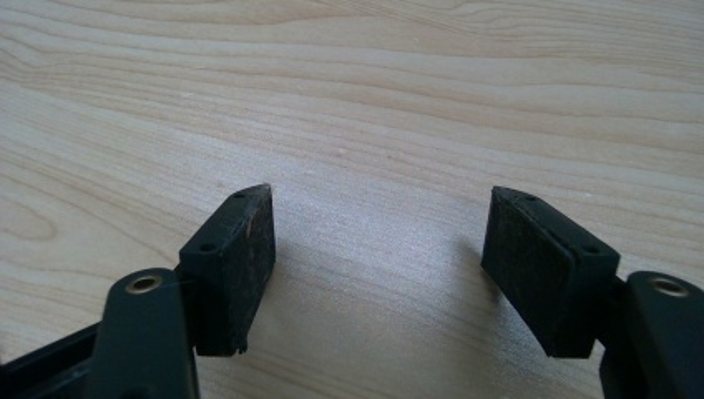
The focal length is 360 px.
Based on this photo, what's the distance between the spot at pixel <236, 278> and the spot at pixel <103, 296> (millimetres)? Estimated: 57 mm.
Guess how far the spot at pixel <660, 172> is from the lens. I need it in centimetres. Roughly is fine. 13 cm.
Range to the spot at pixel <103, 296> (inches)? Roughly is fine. Its depth is about 4 in.
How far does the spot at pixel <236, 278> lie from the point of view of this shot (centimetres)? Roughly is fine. The spot at pixel <236, 278> sits about 7 cm away.
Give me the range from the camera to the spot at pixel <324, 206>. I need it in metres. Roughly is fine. Maybe 0.11 m.
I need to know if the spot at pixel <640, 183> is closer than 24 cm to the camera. yep
